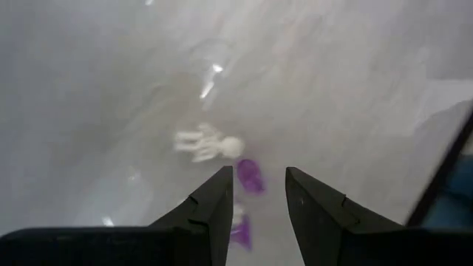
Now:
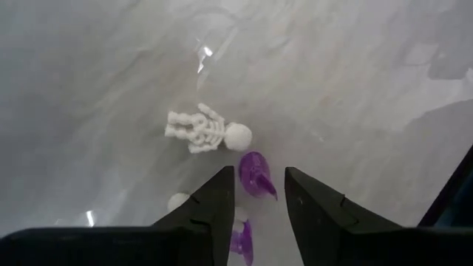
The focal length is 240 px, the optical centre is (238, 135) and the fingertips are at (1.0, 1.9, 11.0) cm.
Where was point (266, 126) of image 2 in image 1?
[256, 137]
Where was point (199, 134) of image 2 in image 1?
[201, 147]
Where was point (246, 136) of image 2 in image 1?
[238, 146]
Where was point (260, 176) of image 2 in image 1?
[253, 177]
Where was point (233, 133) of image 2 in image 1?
[228, 144]
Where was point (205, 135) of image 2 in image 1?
[205, 148]
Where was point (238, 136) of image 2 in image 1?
[232, 146]
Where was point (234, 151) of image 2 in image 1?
[230, 159]
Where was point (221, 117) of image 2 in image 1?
[219, 132]
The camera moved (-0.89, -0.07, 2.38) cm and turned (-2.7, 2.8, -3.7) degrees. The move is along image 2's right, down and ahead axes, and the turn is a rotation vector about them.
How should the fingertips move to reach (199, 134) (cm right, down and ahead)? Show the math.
Same point in image 1: (201, 147)
Lens distortion: small
Corrected for the turn = (201, 147) rotated by (2.7, -2.8, 3.7) degrees = (189, 133)
Parallax in x = 189 − 199 = -10 px
Pixels from centre = 189 − 238 = -49 px
Depth = (focal length × move right − pixels from centre × move ahead) ÷ parallax = (240 × (-0.89) − (-49) × 2.38) ÷ (-10) = (-213.6 − (-116.62)) ÷ (-10) = -96.98 ÷ (-10) = 9.7 cm
Right of the camera = (x − centre x) × depth ÷ focal length = (199 − 238) × 9.7 ÷ 240 = -1.6 cm
Down from the camera = (y − centre y) × depth ÷ focal length = (134 − 135) × 9.7 ÷ 240 = 0.0 cm
Offset = (right, down, depth) − fingertips = (-1.6, 0.0, 9.7) − (1.0, 1.9, 11.0) = (-2.6, -1.9, -1.3) cm
Is that point where the fingertips would close? no
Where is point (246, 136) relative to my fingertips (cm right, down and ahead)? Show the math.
Same point in image 1: (238, 146)
Lens distortion: small
Corrected for the turn = (238, 146) rotated by (2.7, -2.8, 3.7) degrees = (226, 134)
Parallax in x = 226 − 246 = -20 px
Pixels from centre = 226 − 238 = -12 px
Depth = (focal length × move right − pixels from centre × move ahead) ÷ parallax = (240 × (-0.89) − (-12) × 2.38) ÷ (-20) = (-213.6 − (-28.56)) ÷ (-20) = -185.04 ÷ (-20) = 9.3 cm
Right of the camera = (x − centre x) × depth ÷ focal length = (246 − 238) × 9.3 ÷ 240 = 0.3 cm
Down from the camera = (y − centre y) × depth ÷ focal length = (136 − 135) × 9.3 ÷ 240 = 0.0 cm
Offset = (right, down, depth) − fingertips = (0.3, 0.0, 9.3) − (1.0, 1.9, 11.0) = (-0.7, -1.9, -1.7) cm
Is that point where the fingertips would close? no
